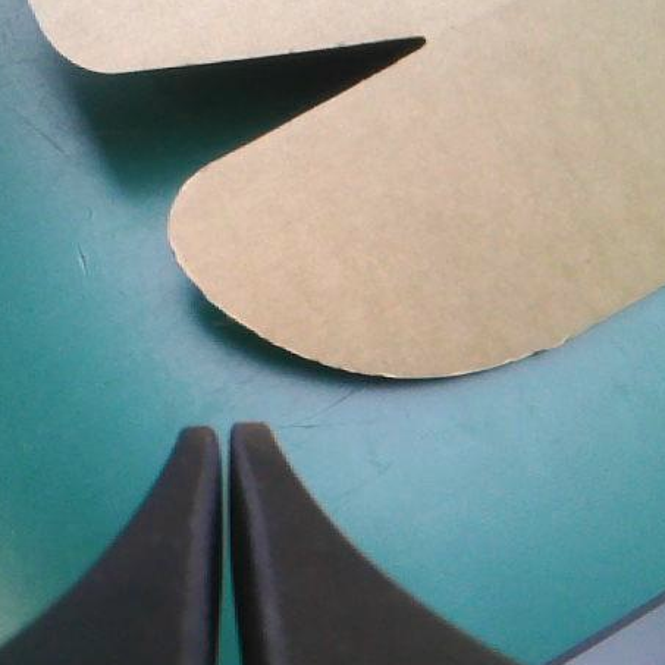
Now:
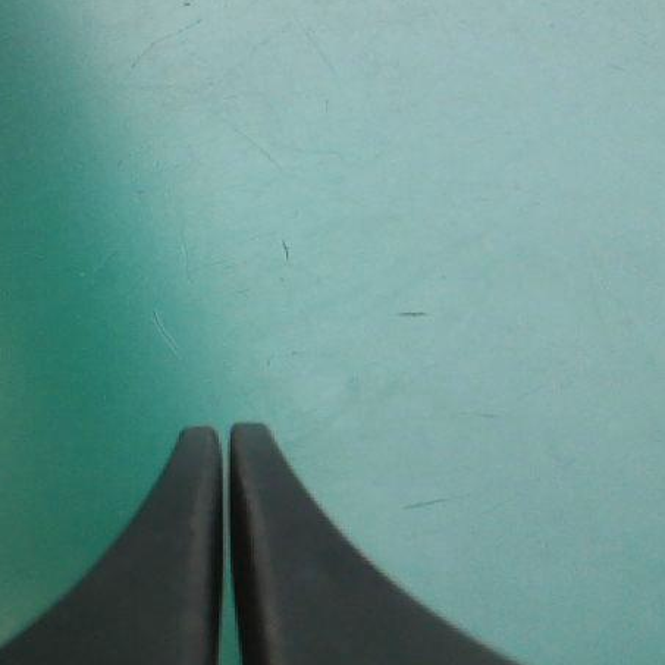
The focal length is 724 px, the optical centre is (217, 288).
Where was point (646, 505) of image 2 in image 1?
[453, 480]
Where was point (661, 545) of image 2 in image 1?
[468, 517]
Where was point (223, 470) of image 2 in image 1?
on the gripper
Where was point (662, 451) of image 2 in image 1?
[467, 423]
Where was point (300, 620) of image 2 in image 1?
on the gripper
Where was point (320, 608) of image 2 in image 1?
on the gripper
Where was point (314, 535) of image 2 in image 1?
on the gripper
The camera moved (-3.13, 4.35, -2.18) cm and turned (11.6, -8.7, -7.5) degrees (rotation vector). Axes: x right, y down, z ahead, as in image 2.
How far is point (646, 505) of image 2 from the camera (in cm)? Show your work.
Match in image 1: (453, 480)
Lens distortion: small
Without the rotation = (453, 480) rotated by (-11.6, 8.7, 7.5) degrees = (567, 710)
Parallax in y = 710 − 505 = 205 px
Pixels from centre = 710 − 288 = 422 px
Depth = (focal length × move down − pixels from centre × move ahead) / parallax = (724 × 4.35 − 422 × (-2.18)) / 205 = (3149.4 − (-919.96)) / 205 = 4069.36 / 205 = 19.9 cm
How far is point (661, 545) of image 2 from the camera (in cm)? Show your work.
Match in image 1: (468, 517)
Lens distortion: small
Without the rotation = (468, 517) rotated by (-11.6, 8.7, 7.5) degrees = (583, 761)
Parallax in y = 761 − 545 = 216 px
Pixels from centre = 761 − 288 = 473 px
Depth = (focal length × move down − pixels from centre × move ahead) / parallax = (724 × 4.35 − 473 × (-2.18)) / 216 = (3149.4 − (-1031.14)) / 216 = 4180.54 / 216 = 19.4 cm
